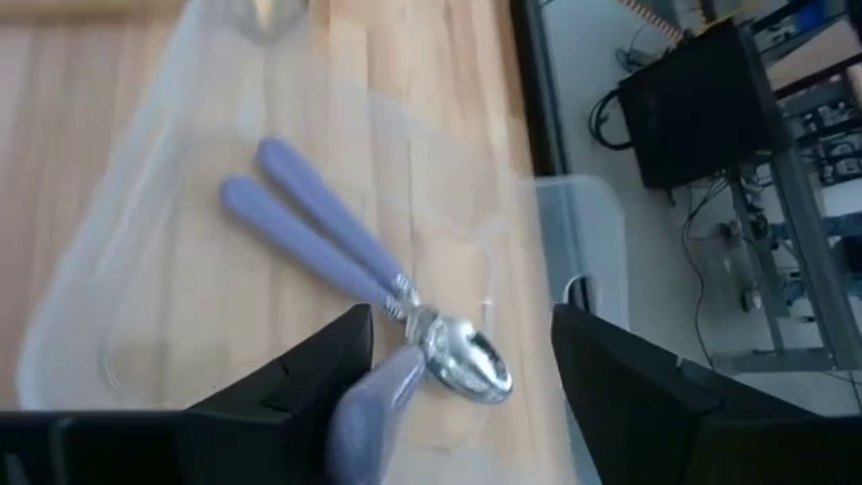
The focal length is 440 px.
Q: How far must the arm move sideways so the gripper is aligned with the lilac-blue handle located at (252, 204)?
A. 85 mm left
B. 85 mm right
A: A
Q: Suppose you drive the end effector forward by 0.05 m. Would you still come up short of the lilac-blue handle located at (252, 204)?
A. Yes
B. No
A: A
